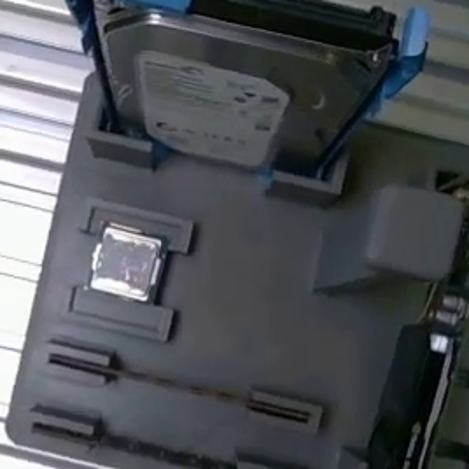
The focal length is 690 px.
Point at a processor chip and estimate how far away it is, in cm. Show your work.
Pixel: (128, 258)
Edge pixels: (93, 254), (160, 272)
Apparent size = √((160 - 93)² + (272 - 254)²) = 69 px
Physical size ≈ 3.6 cm
Distance from the camera = focal length · physical size / apparent size = 690 · 3.6 / 69 = 36.0 cm
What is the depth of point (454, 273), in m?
0.30
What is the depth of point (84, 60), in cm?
37.5
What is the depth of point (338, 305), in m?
0.36
